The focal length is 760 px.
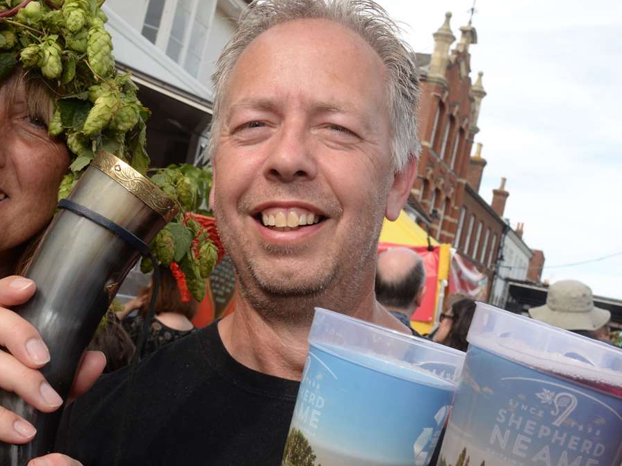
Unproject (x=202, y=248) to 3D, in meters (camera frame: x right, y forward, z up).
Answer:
(-0.37, 2.55, -0.05)

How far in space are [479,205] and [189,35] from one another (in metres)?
40.1

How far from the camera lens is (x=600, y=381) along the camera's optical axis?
1.09 meters

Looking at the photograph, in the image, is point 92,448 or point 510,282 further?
point 510,282

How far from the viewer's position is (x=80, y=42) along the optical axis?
2.09m

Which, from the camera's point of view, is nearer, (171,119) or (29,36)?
(29,36)

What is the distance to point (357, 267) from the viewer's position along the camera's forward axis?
194cm

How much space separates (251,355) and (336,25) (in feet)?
3.05

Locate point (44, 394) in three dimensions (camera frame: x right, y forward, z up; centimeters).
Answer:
(-47, 132, -29)

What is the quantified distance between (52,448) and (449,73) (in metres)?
43.2

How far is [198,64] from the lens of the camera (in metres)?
18.5

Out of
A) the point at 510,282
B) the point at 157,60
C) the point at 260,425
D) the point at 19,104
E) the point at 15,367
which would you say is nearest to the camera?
the point at 15,367

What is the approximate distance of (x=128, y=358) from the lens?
3485mm

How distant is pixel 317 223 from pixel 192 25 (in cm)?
1637

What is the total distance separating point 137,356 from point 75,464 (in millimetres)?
275

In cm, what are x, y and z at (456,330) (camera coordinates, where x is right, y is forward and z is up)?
(108, 573, -73)

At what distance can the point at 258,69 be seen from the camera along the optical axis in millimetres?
2056

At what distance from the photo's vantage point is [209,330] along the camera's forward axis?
2088 millimetres

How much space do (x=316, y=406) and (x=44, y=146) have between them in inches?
53.4

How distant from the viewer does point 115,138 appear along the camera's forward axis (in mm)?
2143

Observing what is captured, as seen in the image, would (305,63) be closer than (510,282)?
Yes

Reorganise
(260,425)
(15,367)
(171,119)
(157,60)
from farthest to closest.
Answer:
(157,60) > (171,119) > (260,425) > (15,367)

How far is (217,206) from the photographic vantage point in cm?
200
